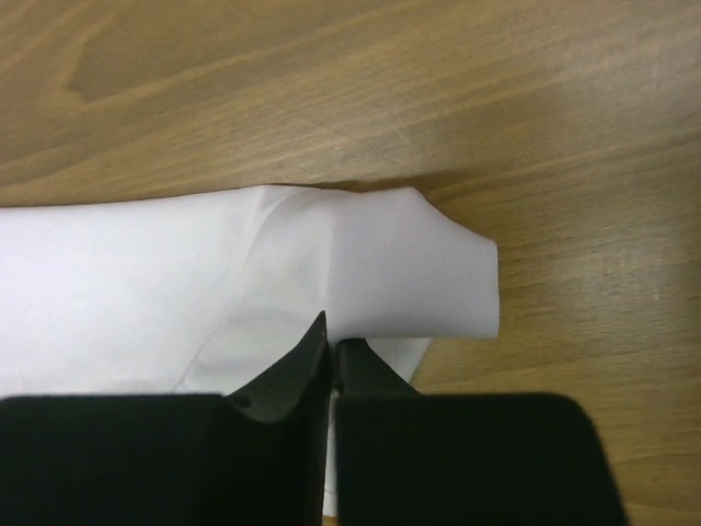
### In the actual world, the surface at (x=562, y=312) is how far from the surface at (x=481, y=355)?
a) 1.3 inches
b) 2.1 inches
a

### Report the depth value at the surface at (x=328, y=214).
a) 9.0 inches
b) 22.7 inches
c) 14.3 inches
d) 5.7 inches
d

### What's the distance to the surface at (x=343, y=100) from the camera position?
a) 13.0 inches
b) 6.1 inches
b

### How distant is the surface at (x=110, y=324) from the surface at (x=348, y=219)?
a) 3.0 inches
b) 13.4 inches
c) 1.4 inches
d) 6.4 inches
d

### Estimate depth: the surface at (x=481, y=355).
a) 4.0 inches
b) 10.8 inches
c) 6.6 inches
c

